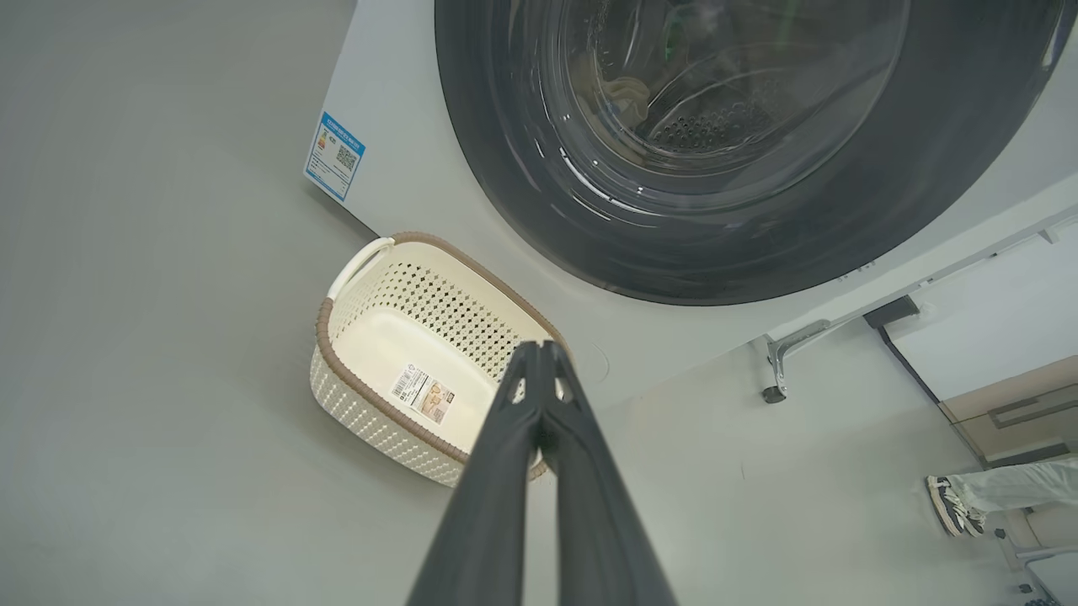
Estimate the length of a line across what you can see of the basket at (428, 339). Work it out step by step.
Real span ~ 24.5 cm
Opposite edges: (354, 433), (484, 269)
Span in pixels = sqrt((484 - 354)**2 + (433 - 269)**2) = 209 px
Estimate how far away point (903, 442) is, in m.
1.88
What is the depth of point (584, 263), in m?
0.47
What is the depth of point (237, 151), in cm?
58.4
